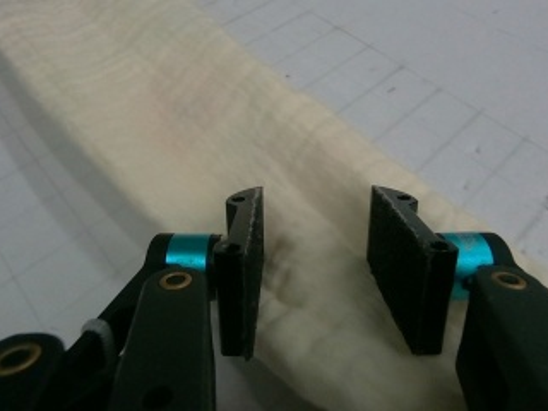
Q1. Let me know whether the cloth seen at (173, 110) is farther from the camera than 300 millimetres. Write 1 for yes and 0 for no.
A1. 0

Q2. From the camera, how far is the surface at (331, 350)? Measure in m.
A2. approx. 0.080 metres

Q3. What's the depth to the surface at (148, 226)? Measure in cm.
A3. approx. 11.8 centimetres

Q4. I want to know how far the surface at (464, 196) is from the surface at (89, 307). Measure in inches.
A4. approx. 4.9 inches

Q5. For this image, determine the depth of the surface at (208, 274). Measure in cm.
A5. approx. 7.1 centimetres

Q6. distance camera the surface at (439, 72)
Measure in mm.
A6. approx. 163 millimetres

